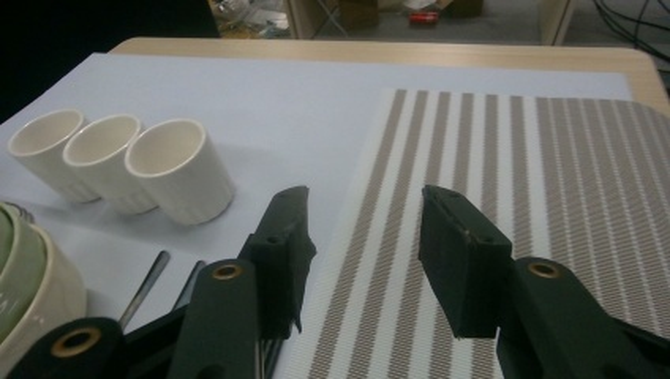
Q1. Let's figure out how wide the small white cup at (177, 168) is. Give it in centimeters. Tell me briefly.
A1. Roughly 5.8 cm.

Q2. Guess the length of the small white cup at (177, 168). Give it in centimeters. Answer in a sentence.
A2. I'd guess 8.6 cm.

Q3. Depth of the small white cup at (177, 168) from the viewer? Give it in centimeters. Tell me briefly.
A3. 23.9 cm from the camera.

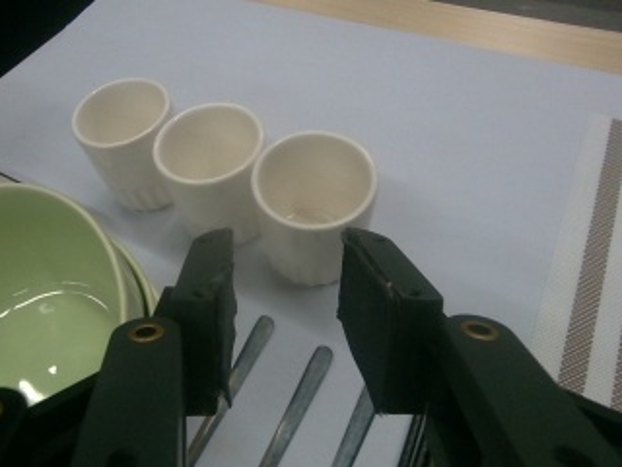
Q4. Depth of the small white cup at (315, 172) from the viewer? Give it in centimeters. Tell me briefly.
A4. 23.9 cm from the camera.

